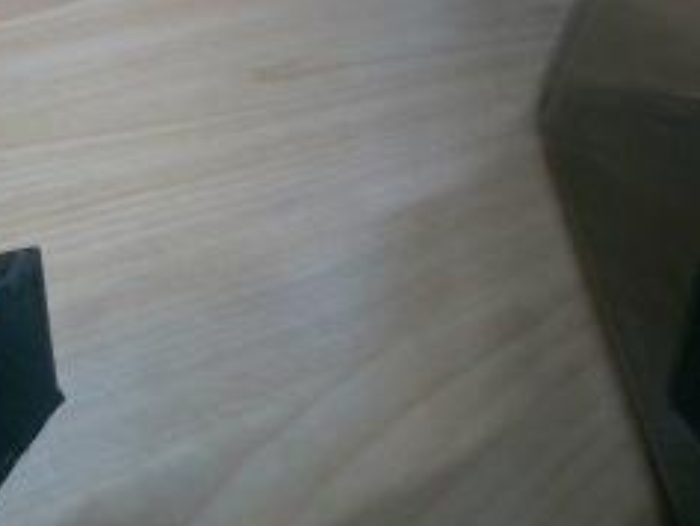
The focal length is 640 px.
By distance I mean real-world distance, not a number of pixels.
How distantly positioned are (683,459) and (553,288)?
48 mm

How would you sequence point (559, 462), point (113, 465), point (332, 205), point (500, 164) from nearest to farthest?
point (113, 465)
point (559, 462)
point (332, 205)
point (500, 164)

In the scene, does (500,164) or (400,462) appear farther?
(500,164)

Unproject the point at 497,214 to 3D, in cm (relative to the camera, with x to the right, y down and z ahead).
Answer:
(4.0, -1.3, 18.0)

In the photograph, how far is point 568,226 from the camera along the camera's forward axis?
18.3 cm

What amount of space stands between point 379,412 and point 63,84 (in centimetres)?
12.4

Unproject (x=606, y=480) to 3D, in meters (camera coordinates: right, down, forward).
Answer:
(0.055, 0.046, 0.142)

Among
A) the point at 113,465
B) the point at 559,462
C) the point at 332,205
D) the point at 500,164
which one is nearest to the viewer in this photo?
the point at 113,465

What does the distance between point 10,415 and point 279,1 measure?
0.577ft

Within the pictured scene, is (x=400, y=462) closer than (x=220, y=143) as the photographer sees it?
Yes

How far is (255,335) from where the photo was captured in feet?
0.468

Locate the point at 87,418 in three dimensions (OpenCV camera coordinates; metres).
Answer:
(-0.052, 0.031, 0.124)

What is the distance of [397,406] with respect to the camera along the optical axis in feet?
0.461

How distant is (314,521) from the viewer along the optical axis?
12.3 centimetres

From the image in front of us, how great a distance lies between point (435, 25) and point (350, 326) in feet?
0.419

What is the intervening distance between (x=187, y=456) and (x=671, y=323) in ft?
0.407

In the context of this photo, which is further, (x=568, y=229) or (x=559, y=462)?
(x=568, y=229)

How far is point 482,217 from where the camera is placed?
178 millimetres

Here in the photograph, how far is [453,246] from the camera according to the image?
170 mm

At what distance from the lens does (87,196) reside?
154 mm

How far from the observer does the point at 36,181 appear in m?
0.153

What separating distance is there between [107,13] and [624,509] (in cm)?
19.4

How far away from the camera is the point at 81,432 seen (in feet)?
0.400
